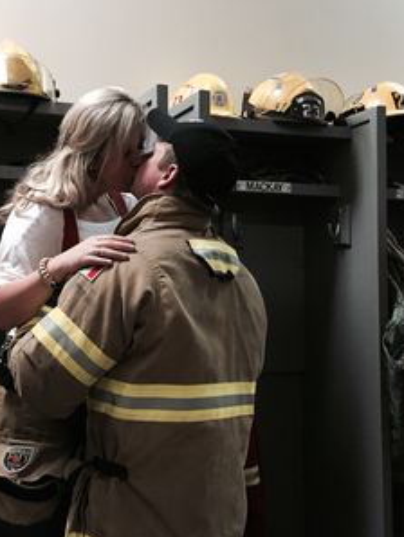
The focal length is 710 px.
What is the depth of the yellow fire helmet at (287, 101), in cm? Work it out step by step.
Endpoints: (246, 92), (345, 103)
True size ≈ 36.6 cm
Size in the image = √((345 − 246)² + (103 − 92)²) = 100 px
Depth = focal length × true size / size in the image = 710 × 36.6 / 100 = 259.9 cm
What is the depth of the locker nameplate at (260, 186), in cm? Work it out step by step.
Endpoints: (235, 185), (293, 188)
True size ≈ 21.0 cm
Size in the image = √((293 − 235)² + (188 − 185)²) = 58 px
Depth = focal length × true size / size in the image = 710 × 21.0 / 58 = 257.1 cm
